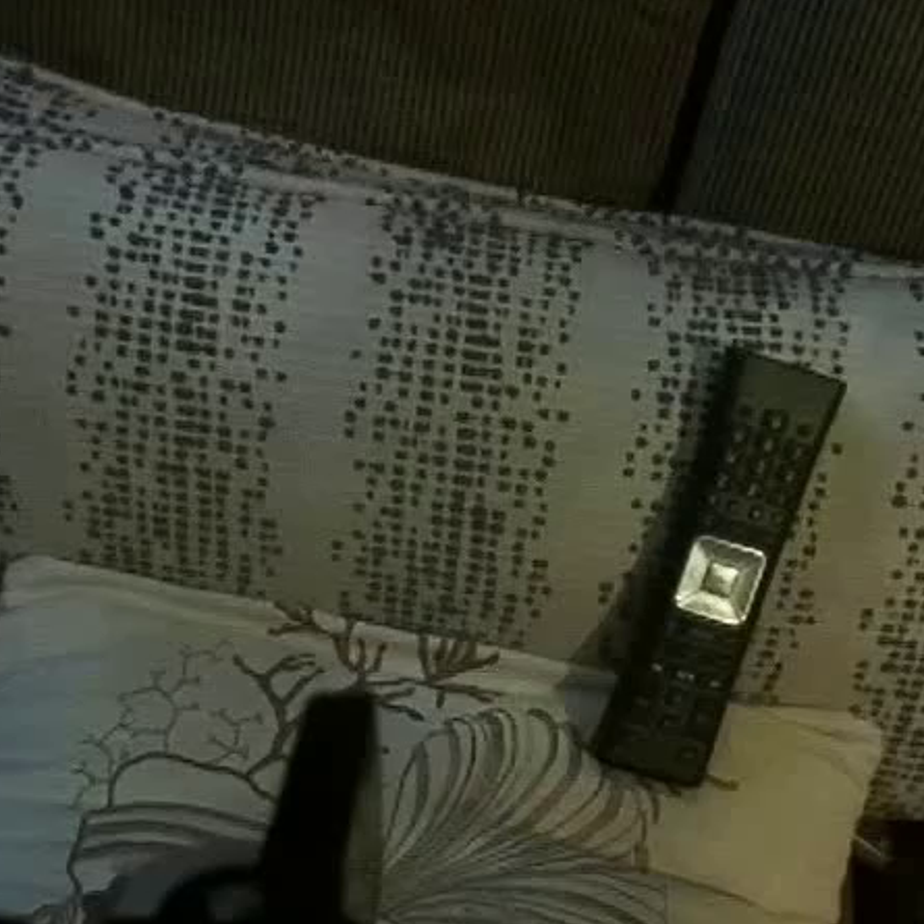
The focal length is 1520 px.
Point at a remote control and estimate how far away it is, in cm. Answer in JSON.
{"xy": [698, 640], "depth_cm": 65.2}
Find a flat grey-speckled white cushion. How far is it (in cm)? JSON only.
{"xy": [229, 374], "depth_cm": 64.2}
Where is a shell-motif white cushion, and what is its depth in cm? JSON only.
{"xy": [501, 827], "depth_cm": 66.1}
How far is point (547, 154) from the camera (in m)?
0.761
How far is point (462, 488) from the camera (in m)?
0.655
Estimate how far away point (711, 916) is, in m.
0.672
